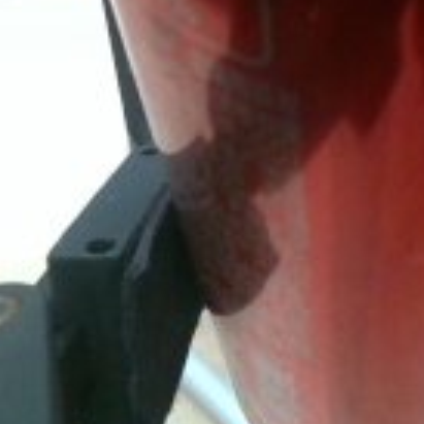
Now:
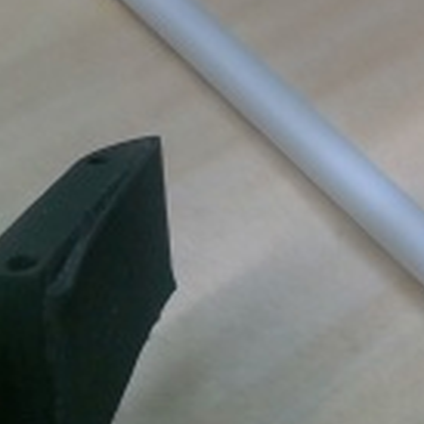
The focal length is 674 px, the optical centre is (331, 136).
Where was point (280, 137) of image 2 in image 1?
out of view
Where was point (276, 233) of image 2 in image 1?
out of view
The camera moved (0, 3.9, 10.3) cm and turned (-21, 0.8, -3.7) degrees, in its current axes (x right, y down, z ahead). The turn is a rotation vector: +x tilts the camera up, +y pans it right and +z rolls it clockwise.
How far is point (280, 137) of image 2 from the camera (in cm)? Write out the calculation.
In image 1: out of view, so can't triangulate
Depth ≈ 15.7 cm
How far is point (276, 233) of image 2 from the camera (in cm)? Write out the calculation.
In image 1: out of view, so can't triangulate
Depth ≈ 14.7 cm
